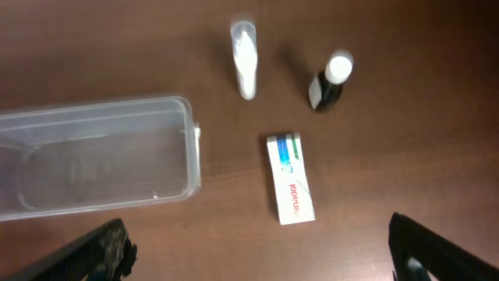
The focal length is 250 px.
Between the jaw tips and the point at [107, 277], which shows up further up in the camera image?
The jaw tips

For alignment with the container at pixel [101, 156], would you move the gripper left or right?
Left

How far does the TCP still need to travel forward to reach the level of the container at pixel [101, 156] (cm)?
29 cm

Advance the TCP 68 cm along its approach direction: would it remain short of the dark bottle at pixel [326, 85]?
No

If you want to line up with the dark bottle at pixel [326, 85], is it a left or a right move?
Right

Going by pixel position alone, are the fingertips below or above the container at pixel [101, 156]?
Below

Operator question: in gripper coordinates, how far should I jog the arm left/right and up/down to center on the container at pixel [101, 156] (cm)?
24 cm to the left / 12 cm down

